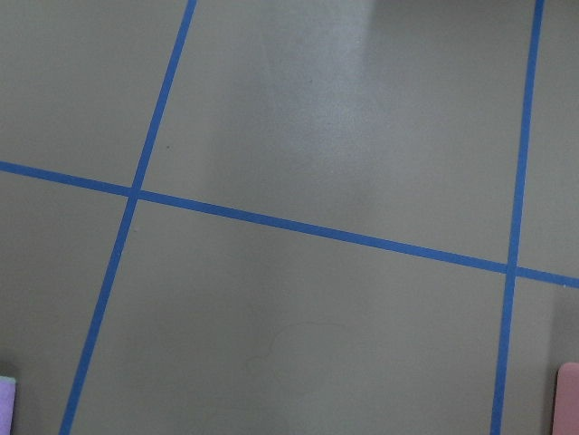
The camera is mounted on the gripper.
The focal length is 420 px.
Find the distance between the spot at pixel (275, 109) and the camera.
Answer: approx. 45.7 cm
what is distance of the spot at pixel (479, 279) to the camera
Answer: approx. 42.7 cm
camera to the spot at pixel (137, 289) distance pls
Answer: approx. 41.6 cm
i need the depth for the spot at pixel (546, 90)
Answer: approx. 46.9 cm
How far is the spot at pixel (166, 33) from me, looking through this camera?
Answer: approx. 47.1 cm
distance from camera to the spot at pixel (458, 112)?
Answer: approx. 46.2 cm
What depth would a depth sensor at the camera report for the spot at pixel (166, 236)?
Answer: approx. 42.7 cm
